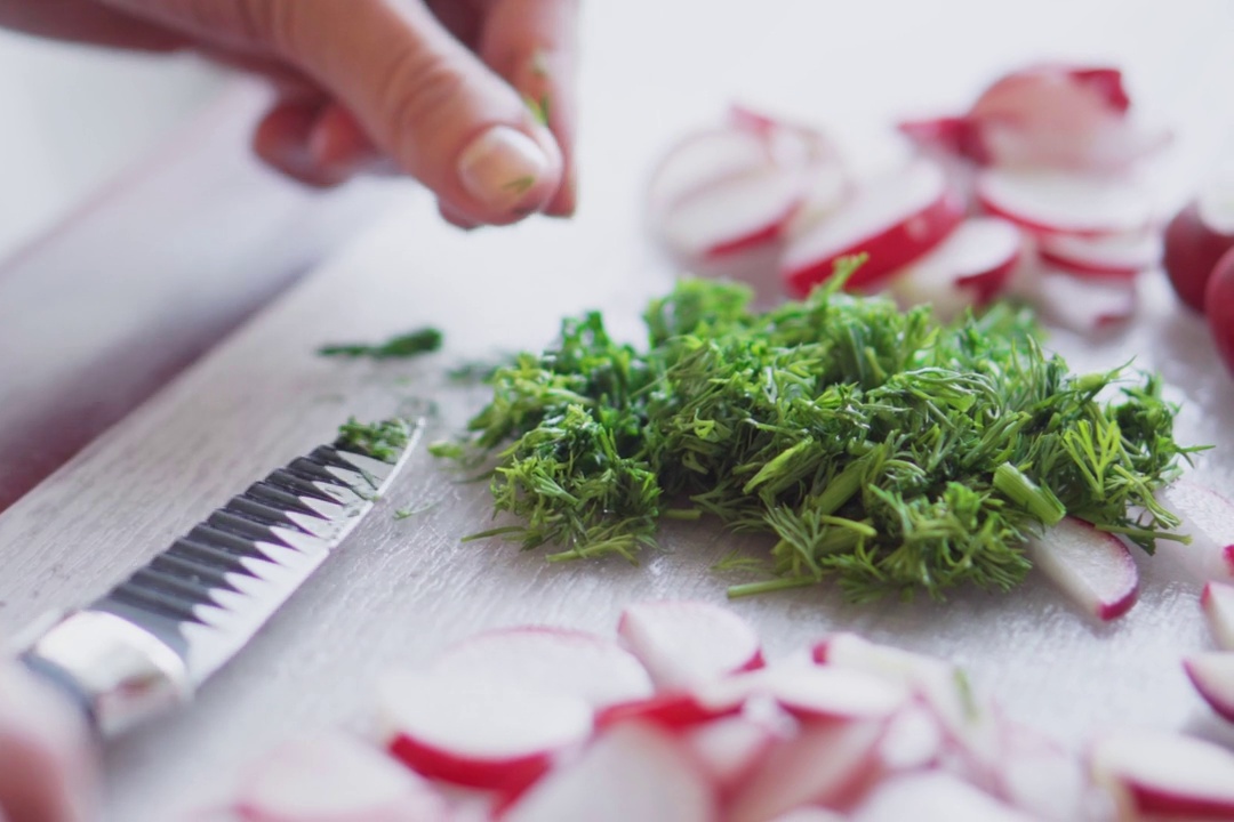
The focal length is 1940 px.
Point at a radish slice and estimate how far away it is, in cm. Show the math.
Pixel: (549, 665)
Endpoints: (443, 653), (648, 676)
Size in the image = √((648 - 443)² + (676 - 653)²) = 206 px
Actual size ≈ 3.1 cm
Distance from the camera = focal length × actual size / size in the image = 1940 × 3.1 / 206 = 29.2 cm
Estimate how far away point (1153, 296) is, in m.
0.40
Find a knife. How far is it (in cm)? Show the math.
Pixel: (210, 587)
Endpoints: (67, 692), (421, 426)
Size in the image = √((421 - 67)² + (692 - 426)²) = 443 px
Actual size ≈ 6.6 cm
Distance from the camera = focal length × actual size / size in the image = 1940 × 6.6 / 443 = 28.9 cm
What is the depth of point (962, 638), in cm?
30.1
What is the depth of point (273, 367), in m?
0.38
